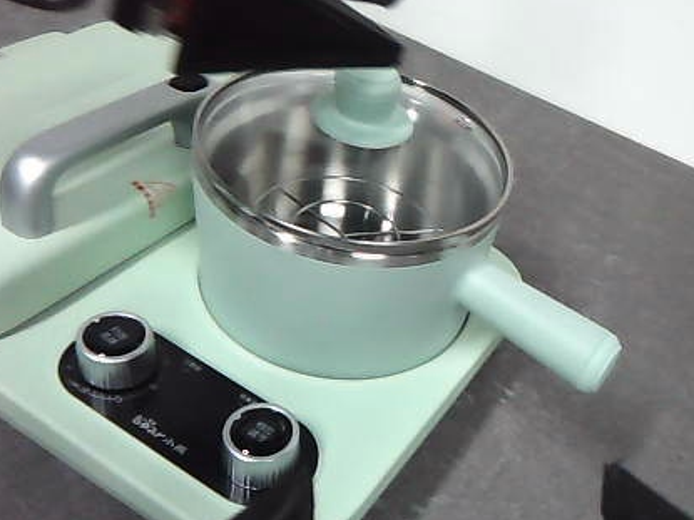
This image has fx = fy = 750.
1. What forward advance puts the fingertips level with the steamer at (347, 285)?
217 mm
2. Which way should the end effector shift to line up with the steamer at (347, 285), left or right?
Left
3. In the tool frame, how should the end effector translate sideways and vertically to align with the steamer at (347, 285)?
Left: 50 mm, then down: 39 mm
